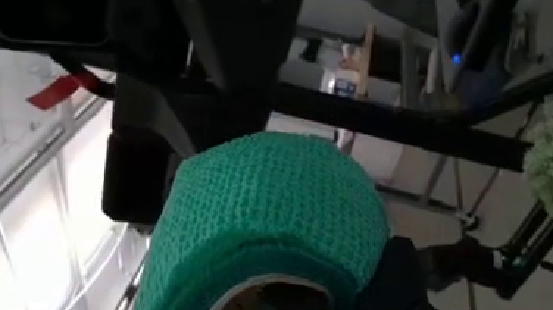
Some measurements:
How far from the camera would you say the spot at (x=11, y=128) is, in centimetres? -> I'd estimate 320.3 cm.
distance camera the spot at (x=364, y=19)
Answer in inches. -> It's roughly 141.2 in from the lens.
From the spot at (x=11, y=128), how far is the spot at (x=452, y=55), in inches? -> The distance is about 120.3 in.
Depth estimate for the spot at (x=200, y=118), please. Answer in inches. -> Its depth is about 5.8 in.
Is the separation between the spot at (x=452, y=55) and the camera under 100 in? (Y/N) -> Y
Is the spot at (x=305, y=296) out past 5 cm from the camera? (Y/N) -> Y
